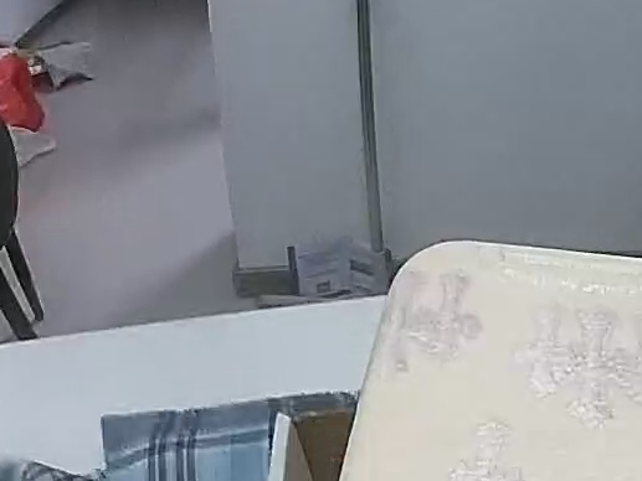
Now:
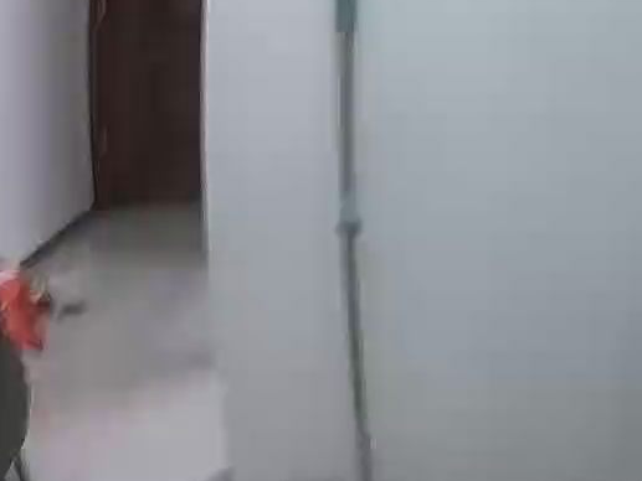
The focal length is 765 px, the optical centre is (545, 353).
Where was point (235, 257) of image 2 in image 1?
[238, 10]
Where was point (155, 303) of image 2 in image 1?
[160, 67]
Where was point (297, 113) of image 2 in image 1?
out of view
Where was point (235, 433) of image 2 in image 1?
[239, 196]
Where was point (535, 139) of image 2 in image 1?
out of view
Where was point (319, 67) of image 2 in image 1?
out of view
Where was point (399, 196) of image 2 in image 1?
out of view
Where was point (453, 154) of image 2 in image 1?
out of view
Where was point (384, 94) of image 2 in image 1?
out of view
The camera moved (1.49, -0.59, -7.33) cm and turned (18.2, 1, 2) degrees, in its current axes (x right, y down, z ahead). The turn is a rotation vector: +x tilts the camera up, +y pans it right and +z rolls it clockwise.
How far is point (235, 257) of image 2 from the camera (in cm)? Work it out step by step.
Same point in image 1: (238, 10)
Lens distortion: too large to triangulate
Depth ≈ 123.1 cm
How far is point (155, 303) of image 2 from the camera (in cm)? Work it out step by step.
Same point in image 1: (160, 67)
Lens distortion: too large to triangulate
Depth ≈ 257.2 cm
